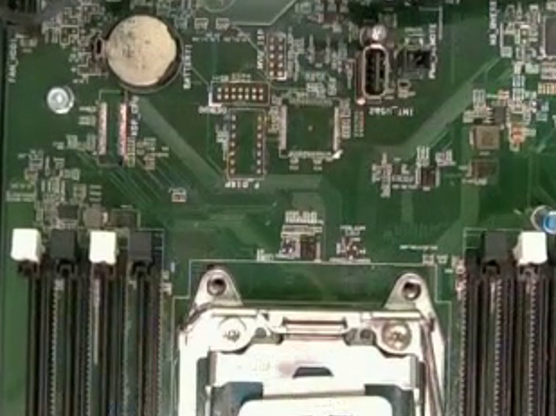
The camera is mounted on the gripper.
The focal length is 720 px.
### Is the width of the round coin battery over 4 centimeters?
[A] Yes
[B] No
[B] No

### If the robot picked up the green motherboard at 295,71, which horizontal direction would it need to carry it to reach the round coin battery?
[A] left
[B] right
[A] left

